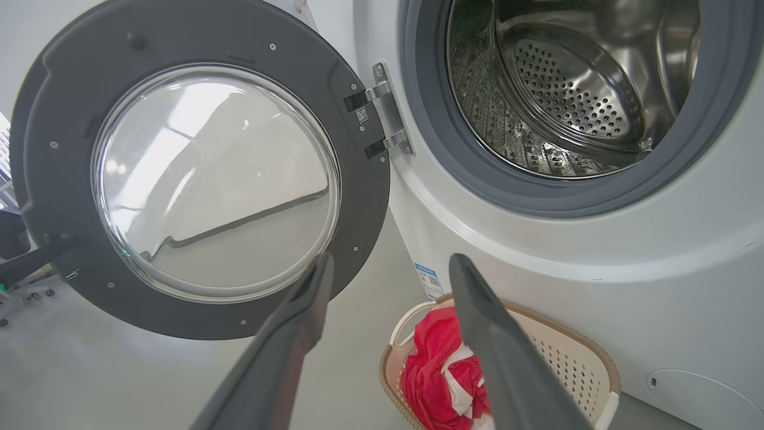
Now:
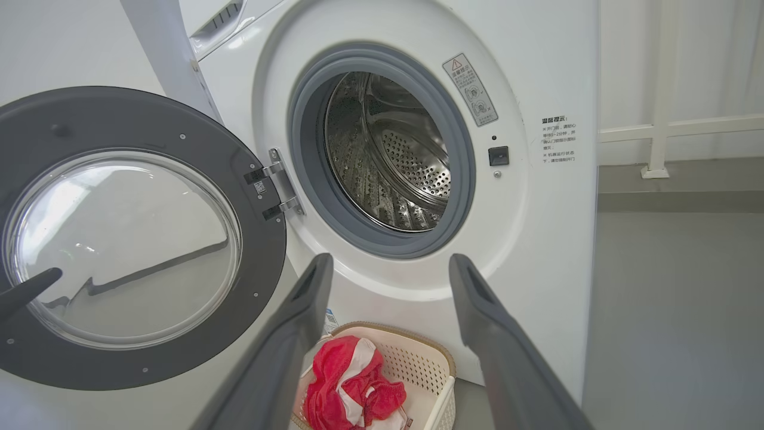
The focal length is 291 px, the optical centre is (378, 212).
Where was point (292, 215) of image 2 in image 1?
[397, 155]
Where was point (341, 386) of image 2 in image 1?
[448, 367]
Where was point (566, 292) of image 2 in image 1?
out of view
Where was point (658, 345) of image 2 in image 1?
out of view
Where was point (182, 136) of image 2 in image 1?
[273, 46]
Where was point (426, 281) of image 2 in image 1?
[587, 253]
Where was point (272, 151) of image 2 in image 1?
[377, 67]
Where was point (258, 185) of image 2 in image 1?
[360, 112]
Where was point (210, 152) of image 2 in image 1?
[304, 68]
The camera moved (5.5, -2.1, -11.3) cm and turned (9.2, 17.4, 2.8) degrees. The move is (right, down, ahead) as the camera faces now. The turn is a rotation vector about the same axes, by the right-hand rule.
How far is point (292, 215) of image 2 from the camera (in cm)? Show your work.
In image 1: (397, 155)
Lens distortion: small
Without the rotation = (397, 155) rotated by (-9.2, -17.4, -2.8) degrees = (306, 203)
Parallax in x = 306 - 292 = 14 px
Pixels from centre = 306 - 378 = -72 px
Depth = (focal length * move right - pixels from centre * move ahead) / parallax = (291 * 5.5 - (-72) * (-11.3)) / 14 = (1600.5 - 813.6) / 14 = 786.9 / 14 = 56.2 cm
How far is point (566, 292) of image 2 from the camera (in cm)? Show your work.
In image 1: out of view, so can't triangulate
Estimated depth: about 33.8 cm
